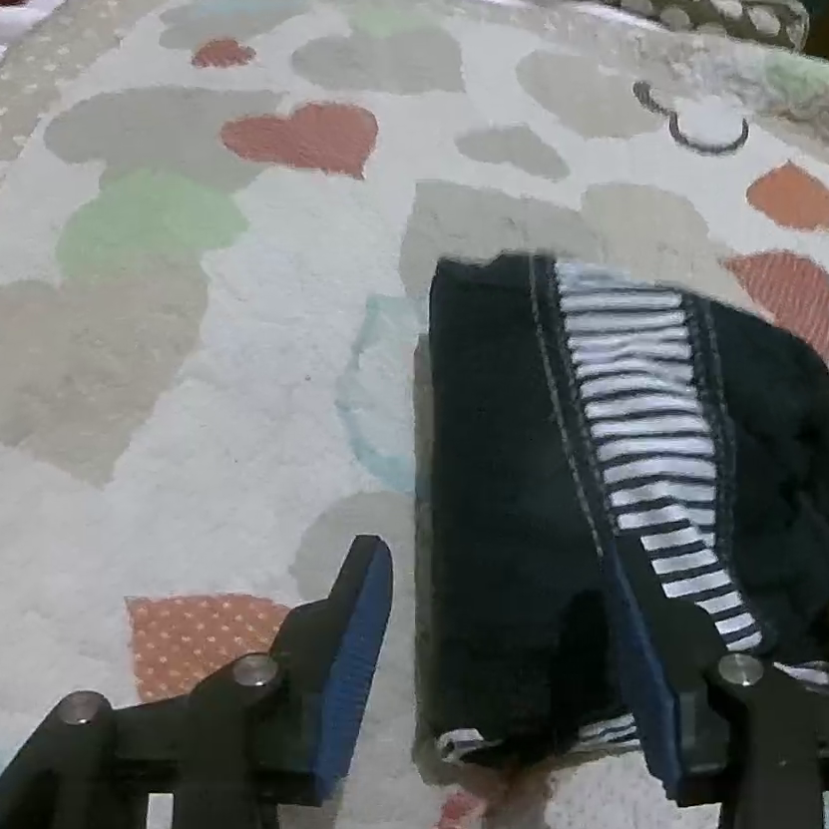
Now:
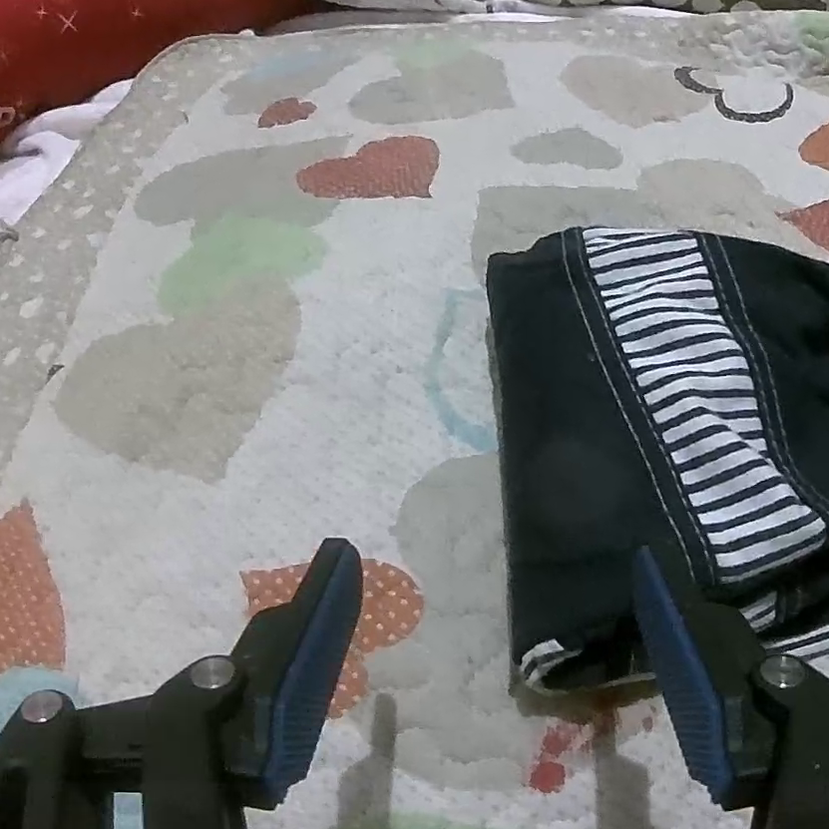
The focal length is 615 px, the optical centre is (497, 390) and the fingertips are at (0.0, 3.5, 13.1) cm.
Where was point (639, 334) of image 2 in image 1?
[607, 397]
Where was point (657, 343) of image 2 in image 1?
[625, 410]
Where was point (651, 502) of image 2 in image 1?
[595, 584]
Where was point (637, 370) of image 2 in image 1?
[599, 439]
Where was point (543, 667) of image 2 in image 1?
[459, 754]
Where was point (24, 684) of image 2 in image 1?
out of view
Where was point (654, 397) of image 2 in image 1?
[615, 475]
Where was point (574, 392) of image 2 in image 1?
[524, 449]
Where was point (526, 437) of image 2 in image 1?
[461, 488]
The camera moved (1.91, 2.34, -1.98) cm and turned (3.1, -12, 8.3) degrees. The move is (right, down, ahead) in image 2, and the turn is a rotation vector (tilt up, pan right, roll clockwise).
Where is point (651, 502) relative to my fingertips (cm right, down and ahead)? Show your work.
Same point in image 1: (595, 584)
Lens distortion: small
Without the rotation = (595, 584) rotated by (-3.1, 12, -8.3) degrees = (769, 608)
Parallax in x = 769 - 651 = 118 px
Pixels from centre = 769 - 497 = 272 px
Depth = (focal length · move right - pixels from centre · move ahead) / parallax = (615 · 1.91 - 272 · (-1.98)) / 118 = (1174.65 - (-538.56)) / 118 = 1713.21 / 118 = 14.5 cm
Right of the camera ≈ 3.8 cm
Down from the camera ≈ 2.7 cm
From the fingertips = (right, down, depth) - fingertips = (3.8, 2.7, 14.5) - (0.0, 3.5, 13.1) = (3.8, -0.8, 1.4) cm
Would the fingertips close on that exact spot? no
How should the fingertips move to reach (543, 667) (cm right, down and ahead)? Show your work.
Same point in image 1: (459, 754)
Lens distortion: too large to triangulate
Depth ≈ 14.3 cm
Right of the camera ≈ 1.2 cm
Down from the camera ≈ 7.0 cm
From the fingertips = (right, down, depth) - fingertips = (1.2, 7.0, 14.3) - (0.0, 3.5, 13.1) = (1.2, 3.5, 1.2) cm
Would the fingertips close on that exact spot? no
